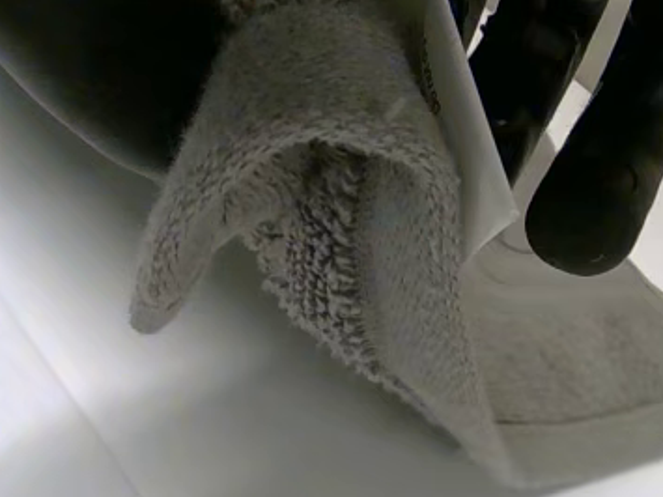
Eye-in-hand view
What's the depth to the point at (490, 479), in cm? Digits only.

23.1

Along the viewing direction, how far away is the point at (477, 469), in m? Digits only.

0.230

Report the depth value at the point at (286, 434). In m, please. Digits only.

0.211

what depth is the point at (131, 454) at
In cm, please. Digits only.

18.7

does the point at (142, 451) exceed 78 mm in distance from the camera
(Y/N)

Y

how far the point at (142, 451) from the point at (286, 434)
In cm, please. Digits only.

4.2

